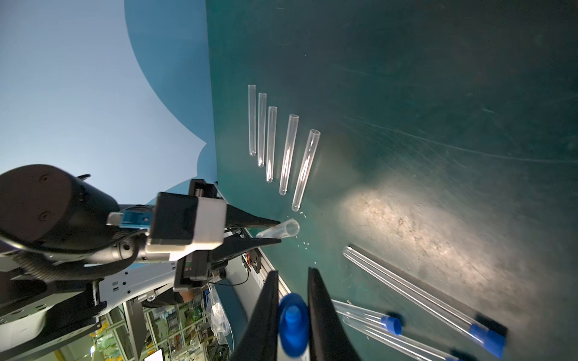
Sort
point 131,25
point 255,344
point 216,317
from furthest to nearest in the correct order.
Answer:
point 216,317, point 131,25, point 255,344

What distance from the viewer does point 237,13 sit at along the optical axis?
1.479ft

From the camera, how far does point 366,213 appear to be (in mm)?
255

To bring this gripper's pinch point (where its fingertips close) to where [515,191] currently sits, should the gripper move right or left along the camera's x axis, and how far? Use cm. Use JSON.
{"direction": "right", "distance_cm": 16.0}

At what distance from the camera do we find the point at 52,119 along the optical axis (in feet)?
1.702

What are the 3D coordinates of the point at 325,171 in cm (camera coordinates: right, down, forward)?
(5.4, 0.5, 30.3)

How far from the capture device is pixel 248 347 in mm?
63

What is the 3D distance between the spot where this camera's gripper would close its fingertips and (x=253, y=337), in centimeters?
3.4

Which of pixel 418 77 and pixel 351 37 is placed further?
pixel 351 37

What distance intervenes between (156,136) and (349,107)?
0.643 m

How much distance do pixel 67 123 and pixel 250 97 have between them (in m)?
0.510

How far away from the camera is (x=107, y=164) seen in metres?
0.614

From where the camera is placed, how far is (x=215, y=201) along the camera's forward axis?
17.9 cm

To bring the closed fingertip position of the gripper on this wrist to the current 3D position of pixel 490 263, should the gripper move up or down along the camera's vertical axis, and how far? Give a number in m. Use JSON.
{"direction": "down", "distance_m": 0.022}

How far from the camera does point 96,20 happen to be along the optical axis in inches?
19.36

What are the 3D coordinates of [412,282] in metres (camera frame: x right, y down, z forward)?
(0.134, 0.117, 0.222)

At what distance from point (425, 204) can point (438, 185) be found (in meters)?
0.022

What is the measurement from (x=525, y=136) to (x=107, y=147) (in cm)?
83.9

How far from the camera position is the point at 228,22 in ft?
1.629

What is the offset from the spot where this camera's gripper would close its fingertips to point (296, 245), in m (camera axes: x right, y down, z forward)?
(0.008, 0.092, 0.308)

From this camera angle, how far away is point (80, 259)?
0.177 m

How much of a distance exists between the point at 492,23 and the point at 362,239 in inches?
8.94

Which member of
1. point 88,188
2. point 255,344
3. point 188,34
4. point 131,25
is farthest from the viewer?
point 188,34

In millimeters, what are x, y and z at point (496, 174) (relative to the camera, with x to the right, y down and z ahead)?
(158, 5, 155)

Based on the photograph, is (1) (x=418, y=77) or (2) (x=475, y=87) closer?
(2) (x=475, y=87)

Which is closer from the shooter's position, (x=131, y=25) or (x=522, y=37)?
(x=522, y=37)

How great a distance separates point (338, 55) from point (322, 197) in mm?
185
